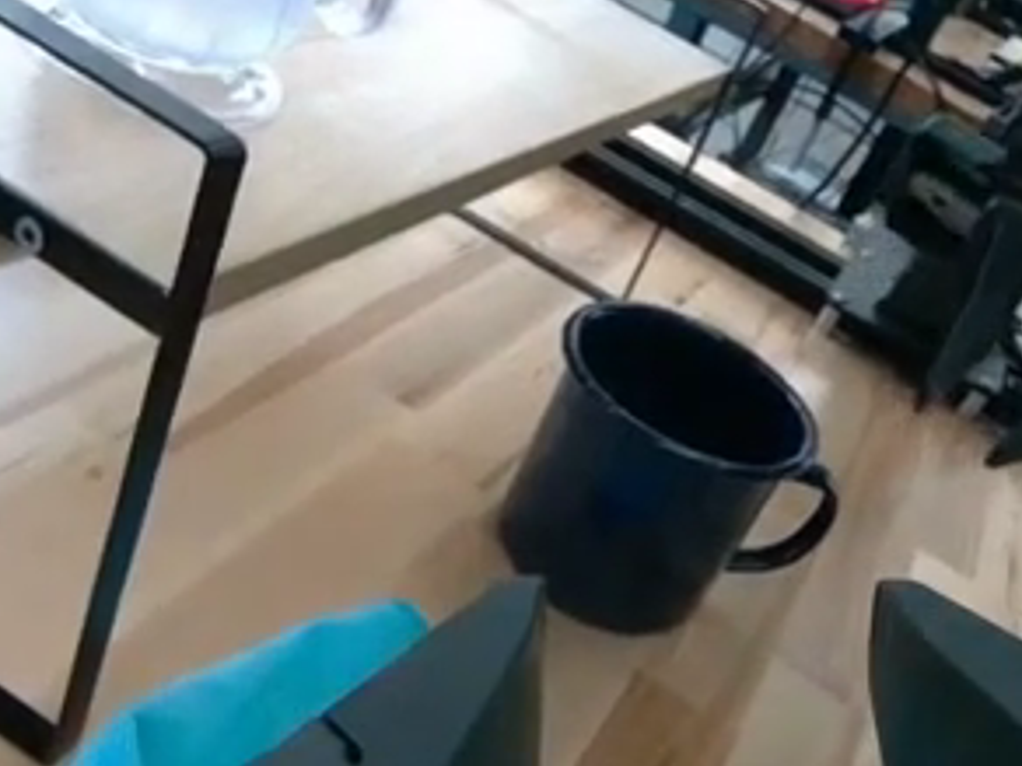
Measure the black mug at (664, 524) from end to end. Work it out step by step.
Physical span ≈ 12.1 cm
Edges: (627, 632), (728, 341)
Span in the image = √((728 − 627)² + (632 − 341)²) = 308 px
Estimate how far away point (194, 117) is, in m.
0.216
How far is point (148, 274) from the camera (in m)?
0.230
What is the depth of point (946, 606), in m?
0.099
